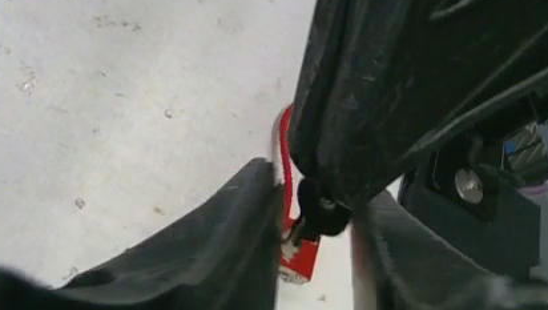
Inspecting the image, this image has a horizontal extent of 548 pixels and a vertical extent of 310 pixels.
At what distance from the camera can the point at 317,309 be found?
0.37m

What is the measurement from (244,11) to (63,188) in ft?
0.61

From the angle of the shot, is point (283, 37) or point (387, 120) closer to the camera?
point (387, 120)

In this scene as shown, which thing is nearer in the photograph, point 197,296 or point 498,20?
point 197,296

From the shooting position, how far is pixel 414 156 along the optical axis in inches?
4.13

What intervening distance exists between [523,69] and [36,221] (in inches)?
10.58

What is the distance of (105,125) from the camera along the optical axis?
346 mm

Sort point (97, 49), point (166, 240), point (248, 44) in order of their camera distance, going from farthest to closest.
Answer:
point (248, 44) > point (97, 49) > point (166, 240)

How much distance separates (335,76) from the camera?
0.336ft

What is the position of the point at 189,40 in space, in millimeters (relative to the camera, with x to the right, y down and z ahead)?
(-57, -78, 396)

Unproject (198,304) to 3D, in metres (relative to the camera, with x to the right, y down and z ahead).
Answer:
(-0.009, 0.019, 0.075)

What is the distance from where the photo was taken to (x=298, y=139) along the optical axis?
0.359ft

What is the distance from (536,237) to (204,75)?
0.32 metres

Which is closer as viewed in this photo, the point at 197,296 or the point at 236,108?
the point at 197,296

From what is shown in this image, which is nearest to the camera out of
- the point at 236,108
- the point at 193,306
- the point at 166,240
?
the point at 193,306

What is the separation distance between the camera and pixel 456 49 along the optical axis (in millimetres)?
100

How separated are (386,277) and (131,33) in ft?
1.09

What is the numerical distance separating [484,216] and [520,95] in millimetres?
376

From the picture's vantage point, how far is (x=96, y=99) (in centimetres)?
35.0

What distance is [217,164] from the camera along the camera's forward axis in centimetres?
37.1

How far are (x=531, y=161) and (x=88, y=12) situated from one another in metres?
0.39

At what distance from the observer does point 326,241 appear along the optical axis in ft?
1.27

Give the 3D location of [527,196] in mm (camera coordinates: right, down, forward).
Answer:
(228, 37, 500)
